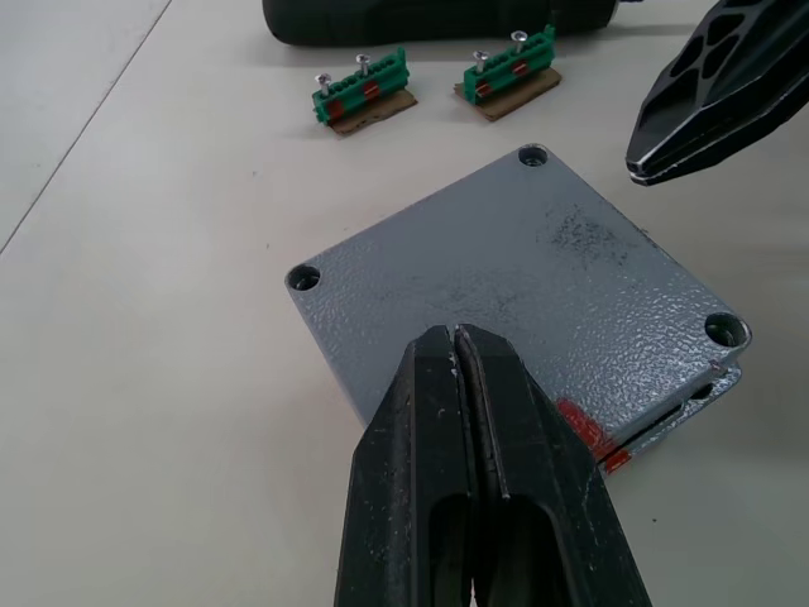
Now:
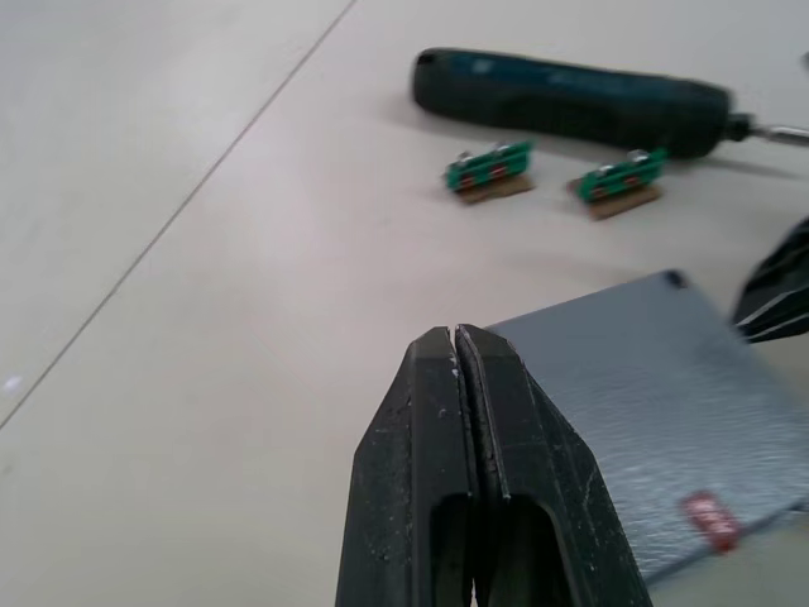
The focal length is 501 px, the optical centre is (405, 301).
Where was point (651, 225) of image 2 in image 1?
[553, 115]
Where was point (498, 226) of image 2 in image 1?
[381, 152]
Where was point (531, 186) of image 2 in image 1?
[414, 101]
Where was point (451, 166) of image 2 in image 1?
[315, 96]
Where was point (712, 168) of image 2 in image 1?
[616, 38]
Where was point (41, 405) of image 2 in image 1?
out of view
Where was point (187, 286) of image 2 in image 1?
[44, 290]
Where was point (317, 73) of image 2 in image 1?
[173, 30]
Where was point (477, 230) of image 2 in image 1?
[357, 161]
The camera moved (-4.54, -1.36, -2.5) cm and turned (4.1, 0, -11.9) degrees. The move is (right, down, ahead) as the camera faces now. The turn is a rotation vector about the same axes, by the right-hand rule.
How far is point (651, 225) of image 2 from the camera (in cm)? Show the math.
Same point in image 1: (553, 115)
Lens distortion: small
With the camera's turn undone = (553, 115) rotated by (-4.1, 0, 11.9) degrees = (581, 188)
Parallax in x = 581 − 651 = -70 px
Pixels from centre = 581 − 405 = 176 px
Depth = (focal length × move right − pixels from centre × move ahead) / parallax = (501 × (-4.54) − 176 × (-2.5)) / (-70) = (-2274.54 − (-440)) / (-70) = -1834.54 / (-70) = 26.2 cm
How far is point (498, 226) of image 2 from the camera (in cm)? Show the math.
Same point in image 1: (381, 152)
Lens distortion: small
With the camera's turn undone = (381, 152) rotated by (-4.1, 0, 11.9) degrees = (408, 188)
Parallax in x = 408 − 498 = -90 px
Pixels from centre = 408 − 405 = 3 px
Depth = (focal length × move right − pixels from centre × move ahead) / parallax = (501 × (-4.54) − 3 × (-2.5)) / (-90) = (-2274.54 − (-7.5)) / (-90) = -2267.04 / (-90) = 25.2 cm
